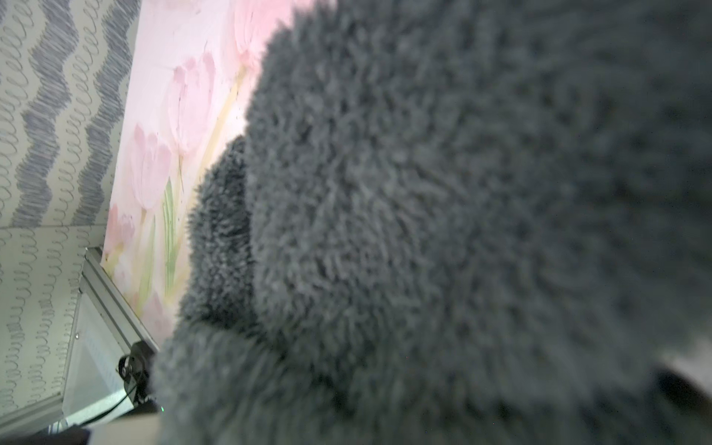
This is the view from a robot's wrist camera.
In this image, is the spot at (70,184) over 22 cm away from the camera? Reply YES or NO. YES
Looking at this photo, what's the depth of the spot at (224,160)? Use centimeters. 7.2
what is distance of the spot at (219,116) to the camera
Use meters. 0.253
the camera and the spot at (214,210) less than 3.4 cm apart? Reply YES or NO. NO
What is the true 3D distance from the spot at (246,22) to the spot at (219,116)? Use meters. 0.086
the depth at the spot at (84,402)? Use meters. 0.402
